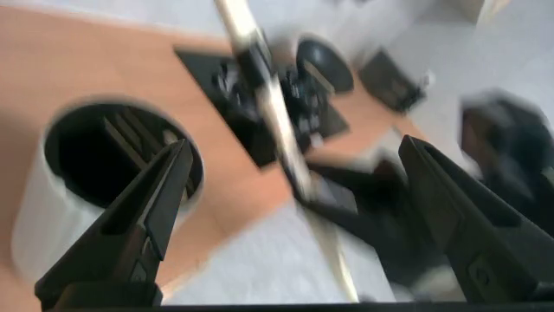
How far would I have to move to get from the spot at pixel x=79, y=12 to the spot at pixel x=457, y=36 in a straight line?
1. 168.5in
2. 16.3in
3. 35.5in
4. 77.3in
4
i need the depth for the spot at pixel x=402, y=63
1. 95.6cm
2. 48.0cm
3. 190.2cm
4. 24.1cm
3
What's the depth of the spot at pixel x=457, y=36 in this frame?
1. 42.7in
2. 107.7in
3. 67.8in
3
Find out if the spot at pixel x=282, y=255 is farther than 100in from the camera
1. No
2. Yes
1
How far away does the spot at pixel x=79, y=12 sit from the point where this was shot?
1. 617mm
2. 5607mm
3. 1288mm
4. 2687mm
1
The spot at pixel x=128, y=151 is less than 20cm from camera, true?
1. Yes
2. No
2
